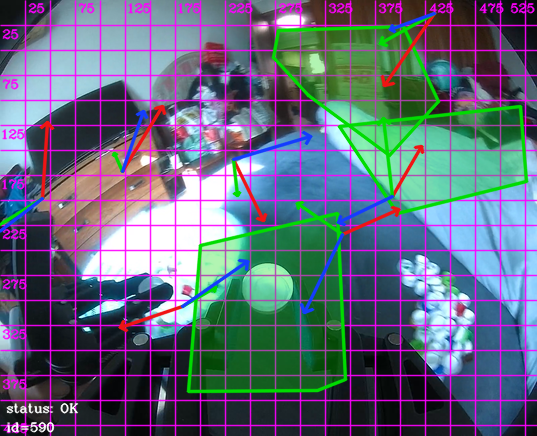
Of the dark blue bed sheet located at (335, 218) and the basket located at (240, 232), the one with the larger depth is the dark blue bed sheet.
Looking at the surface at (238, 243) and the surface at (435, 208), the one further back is the surface at (435, 208).
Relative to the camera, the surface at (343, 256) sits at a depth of 396 millimeters.
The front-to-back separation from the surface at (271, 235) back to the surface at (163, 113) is 648 millimeters.
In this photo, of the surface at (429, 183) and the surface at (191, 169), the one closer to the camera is the surface at (429, 183).
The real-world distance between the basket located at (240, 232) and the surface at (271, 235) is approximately 159 millimeters.
